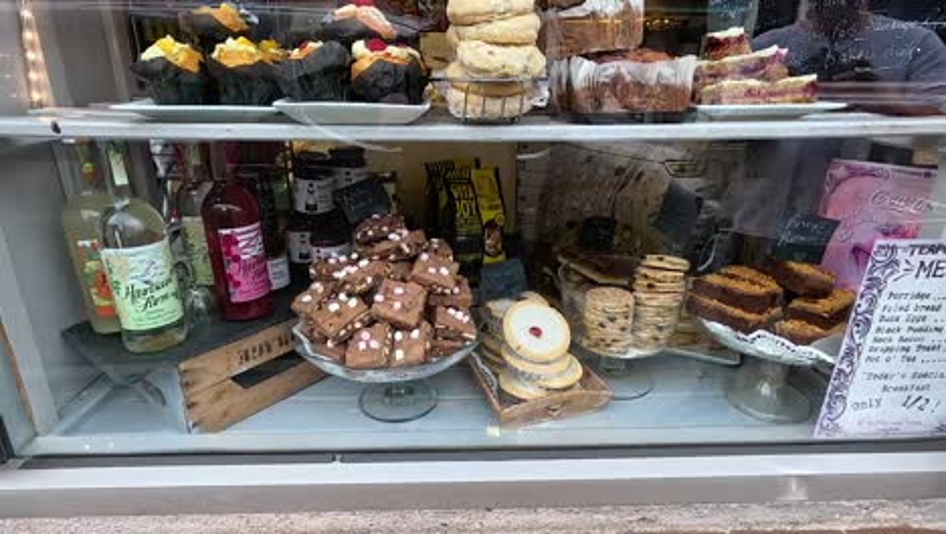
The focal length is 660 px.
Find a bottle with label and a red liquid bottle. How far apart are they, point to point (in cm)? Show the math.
Bottle with label: at (138, 263), depth: about 100.5 cm
Red liquid bottle: at (237, 251), depth: about 107.7 cm
Difference in the image plane: about 12.6 cm
Depth difference = 107.7 - 100.5 = 7.2 cm
Straight-line distance = sqrt(difference in the image plane^2 + depth difference^2) = sqrt(12.6^2 + 7.2^2) = 14.5 cm
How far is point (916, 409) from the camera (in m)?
1.065
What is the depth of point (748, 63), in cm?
101.6
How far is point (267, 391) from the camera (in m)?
1.132
